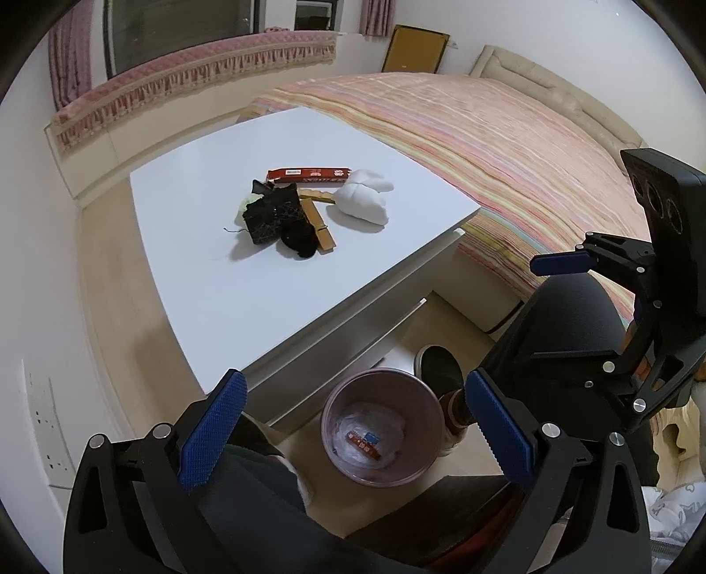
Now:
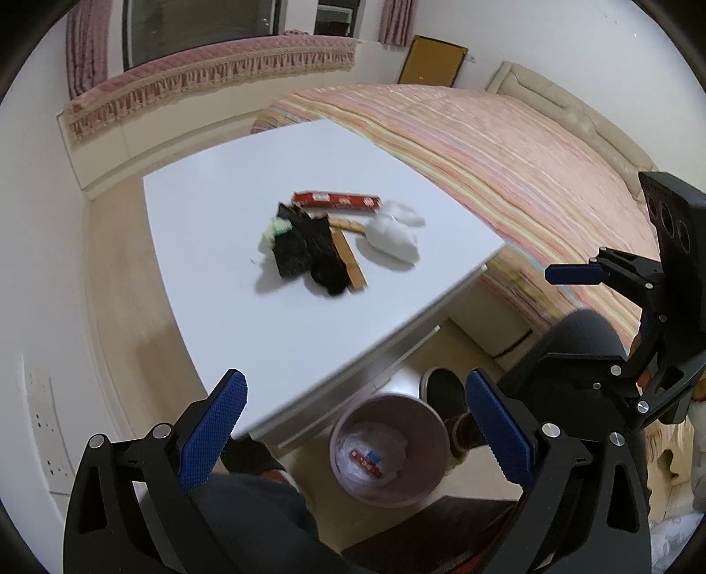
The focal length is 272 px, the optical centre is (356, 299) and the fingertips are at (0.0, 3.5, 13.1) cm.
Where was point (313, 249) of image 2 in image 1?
[282, 215]
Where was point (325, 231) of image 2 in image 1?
[294, 198]
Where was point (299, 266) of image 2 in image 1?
[270, 232]
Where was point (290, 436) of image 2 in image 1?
[278, 412]
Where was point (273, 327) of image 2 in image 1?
[246, 289]
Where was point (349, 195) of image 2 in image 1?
[320, 168]
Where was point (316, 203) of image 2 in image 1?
[288, 177]
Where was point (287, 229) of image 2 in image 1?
[258, 198]
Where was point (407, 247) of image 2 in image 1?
[374, 208]
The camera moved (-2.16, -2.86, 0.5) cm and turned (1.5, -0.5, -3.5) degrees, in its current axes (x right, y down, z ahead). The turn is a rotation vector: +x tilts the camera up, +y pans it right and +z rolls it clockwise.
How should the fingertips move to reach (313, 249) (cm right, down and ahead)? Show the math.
Match in image 1: (282, 215)
Lens distortion: too large to triangulate
Depth ≈ 21.3 cm
Right of the camera ≈ -3.5 cm
Down from the camera ≈ -4.0 cm
From the fingertips = (right, down, depth) − fingertips = (-3.5, -4.0, 21.3) − (0.0, 3.5, 13.1) = (-3.5, -7.5, 8.2) cm
Would the fingertips close on that exact spot? no
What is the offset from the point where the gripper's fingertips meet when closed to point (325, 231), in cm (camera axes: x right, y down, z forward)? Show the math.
Match in image 1: (294, 198)
Lens distortion: too large to triangulate
Depth ≈ 21.8 cm
Right of the camera ≈ -2.6 cm
Down from the camera ≈ -5.6 cm
From the fingertips = (right, down, depth) − fingertips = (-2.6, -5.6, 21.8) − (0.0, 3.5, 13.1) = (-2.6, -9.1, 8.7) cm
Would the fingertips close on that exact spot? no
